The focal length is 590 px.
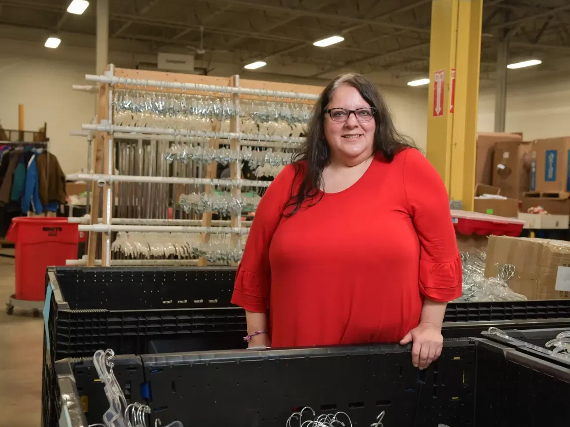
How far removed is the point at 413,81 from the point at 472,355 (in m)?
17.0

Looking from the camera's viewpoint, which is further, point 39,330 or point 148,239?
point 39,330

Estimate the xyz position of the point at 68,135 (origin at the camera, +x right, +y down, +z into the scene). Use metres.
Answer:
(-5.37, -1.93, 14.37)

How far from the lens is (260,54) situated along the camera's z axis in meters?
15.5

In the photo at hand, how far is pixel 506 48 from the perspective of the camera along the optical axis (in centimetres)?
1265

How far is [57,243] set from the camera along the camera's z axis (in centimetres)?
532

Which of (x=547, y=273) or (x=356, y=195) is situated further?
(x=547, y=273)

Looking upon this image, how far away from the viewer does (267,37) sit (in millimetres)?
13119

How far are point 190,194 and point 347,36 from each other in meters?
11.1

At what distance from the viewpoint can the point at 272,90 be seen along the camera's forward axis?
4.10 metres

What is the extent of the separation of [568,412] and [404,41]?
563 inches

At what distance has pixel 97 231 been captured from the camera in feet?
12.1

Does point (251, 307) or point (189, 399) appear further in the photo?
point (251, 307)

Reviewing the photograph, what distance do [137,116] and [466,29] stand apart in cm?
239

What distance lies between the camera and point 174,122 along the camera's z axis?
13.2 feet

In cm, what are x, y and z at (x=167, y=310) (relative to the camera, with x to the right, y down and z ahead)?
(-35, 29, 175)

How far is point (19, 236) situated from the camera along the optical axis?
523cm

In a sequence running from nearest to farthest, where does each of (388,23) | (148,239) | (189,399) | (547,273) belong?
(189,399) → (547,273) → (148,239) → (388,23)

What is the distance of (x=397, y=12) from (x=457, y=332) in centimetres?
1075

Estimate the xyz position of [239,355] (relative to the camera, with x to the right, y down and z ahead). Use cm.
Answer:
(-10, 31, 126)

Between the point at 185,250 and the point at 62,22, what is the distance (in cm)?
1016

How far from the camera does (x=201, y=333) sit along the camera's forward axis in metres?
1.81

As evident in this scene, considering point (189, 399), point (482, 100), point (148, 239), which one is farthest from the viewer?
point (482, 100)
